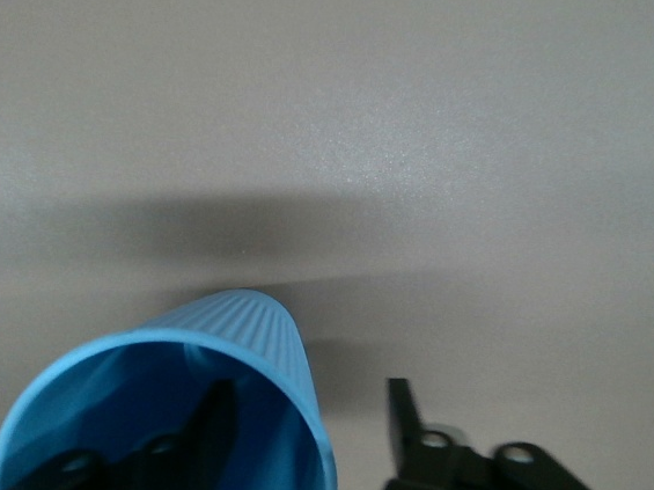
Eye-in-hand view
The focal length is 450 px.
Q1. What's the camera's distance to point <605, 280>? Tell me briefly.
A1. Around 21.0 centimeters.

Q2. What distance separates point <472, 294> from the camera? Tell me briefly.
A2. About 21.0 centimeters from the camera.

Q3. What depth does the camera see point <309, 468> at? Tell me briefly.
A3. Looks like 14.5 centimeters.

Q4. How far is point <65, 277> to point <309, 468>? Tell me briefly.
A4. Just about 14.0 centimeters.

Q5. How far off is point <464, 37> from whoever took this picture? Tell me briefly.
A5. Roughly 19.5 centimeters from the viewpoint.

